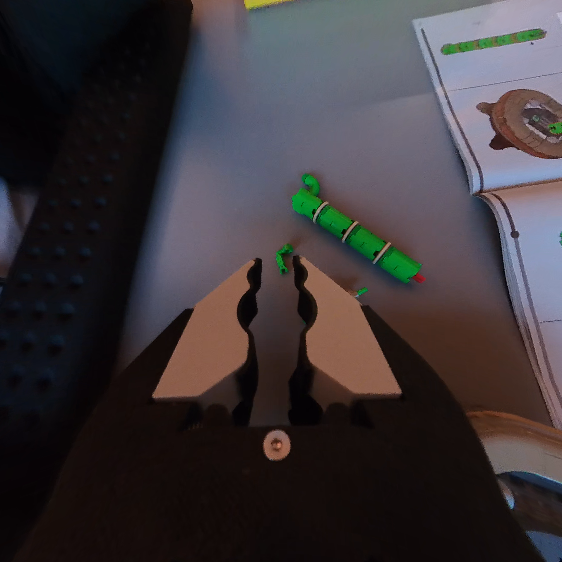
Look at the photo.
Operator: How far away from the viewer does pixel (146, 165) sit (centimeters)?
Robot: It's 20 cm away.
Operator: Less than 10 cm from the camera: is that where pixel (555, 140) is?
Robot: No.
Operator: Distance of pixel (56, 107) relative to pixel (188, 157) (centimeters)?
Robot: My estimate is 18 cm.
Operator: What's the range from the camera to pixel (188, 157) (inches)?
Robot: About 9 in.
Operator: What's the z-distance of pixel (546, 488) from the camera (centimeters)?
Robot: It's roughly 9 cm from the lens.
